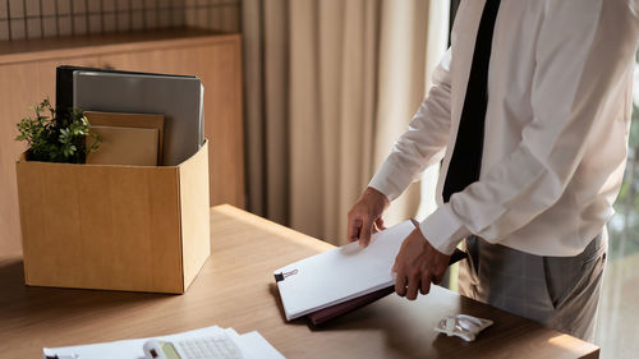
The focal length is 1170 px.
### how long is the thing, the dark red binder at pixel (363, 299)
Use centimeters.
33.8 cm

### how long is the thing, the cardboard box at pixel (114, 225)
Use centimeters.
39.0 cm

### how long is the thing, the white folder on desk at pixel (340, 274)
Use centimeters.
31.7 cm

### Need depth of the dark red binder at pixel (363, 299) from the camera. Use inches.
92.9 in

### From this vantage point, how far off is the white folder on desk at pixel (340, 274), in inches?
96.1 in

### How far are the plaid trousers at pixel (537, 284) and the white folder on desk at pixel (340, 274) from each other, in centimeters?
41.7 cm

